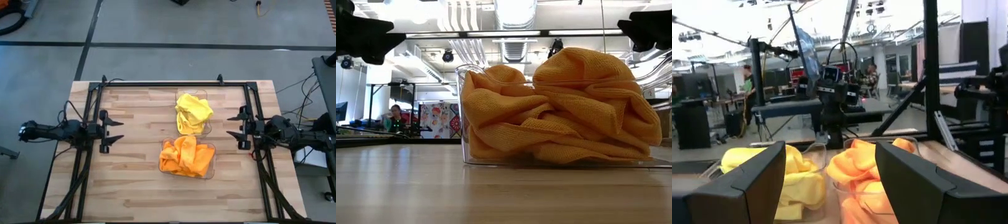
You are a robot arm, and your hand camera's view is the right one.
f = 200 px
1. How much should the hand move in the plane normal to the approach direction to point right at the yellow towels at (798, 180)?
left: 0.037 m, down: 0.179 m
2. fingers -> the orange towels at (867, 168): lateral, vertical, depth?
right: 0.088 m, down: 0.163 m, forward: 0.214 m
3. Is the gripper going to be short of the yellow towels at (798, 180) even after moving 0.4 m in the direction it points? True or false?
false
